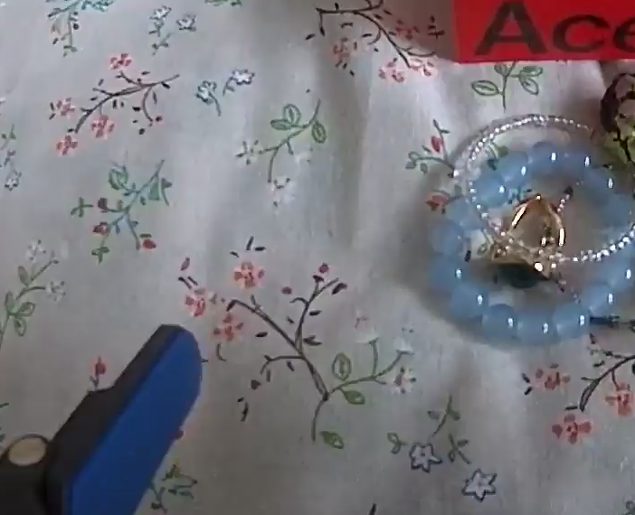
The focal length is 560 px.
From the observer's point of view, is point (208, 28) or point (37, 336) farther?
point (208, 28)

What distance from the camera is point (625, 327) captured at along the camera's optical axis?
0.15 meters

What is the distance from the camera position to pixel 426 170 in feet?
0.60

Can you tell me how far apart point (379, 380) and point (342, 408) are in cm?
1.4

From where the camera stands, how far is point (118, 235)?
0.649 ft

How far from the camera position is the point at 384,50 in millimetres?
198

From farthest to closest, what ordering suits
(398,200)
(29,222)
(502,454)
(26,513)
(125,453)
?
(29,222)
(398,200)
(502,454)
(125,453)
(26,513)

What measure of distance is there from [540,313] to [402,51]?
0.359 ft

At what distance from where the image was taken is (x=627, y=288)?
0.16 metres

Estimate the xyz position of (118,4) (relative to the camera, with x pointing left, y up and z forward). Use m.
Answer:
(0.103, 0.117, 0.240)

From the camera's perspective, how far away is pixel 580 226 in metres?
0.17

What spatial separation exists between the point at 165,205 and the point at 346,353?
0.277ft

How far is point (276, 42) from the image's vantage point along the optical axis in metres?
0.21

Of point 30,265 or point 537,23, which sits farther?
point 30,265

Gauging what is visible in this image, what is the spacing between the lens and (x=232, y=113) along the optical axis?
0.21m

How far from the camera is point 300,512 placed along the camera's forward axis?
156 mm

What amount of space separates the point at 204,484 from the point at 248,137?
0.400ft

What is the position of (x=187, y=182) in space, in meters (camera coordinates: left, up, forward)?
(0.048, 0.026, 0.200)

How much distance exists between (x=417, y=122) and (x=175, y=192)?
91 mm

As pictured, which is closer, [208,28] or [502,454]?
[502,454]

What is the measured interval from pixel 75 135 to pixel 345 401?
0.503 ft

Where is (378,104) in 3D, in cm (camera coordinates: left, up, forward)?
(-2.1, 5.5, 19.2)

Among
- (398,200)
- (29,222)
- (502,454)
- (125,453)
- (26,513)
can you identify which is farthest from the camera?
(29,222)
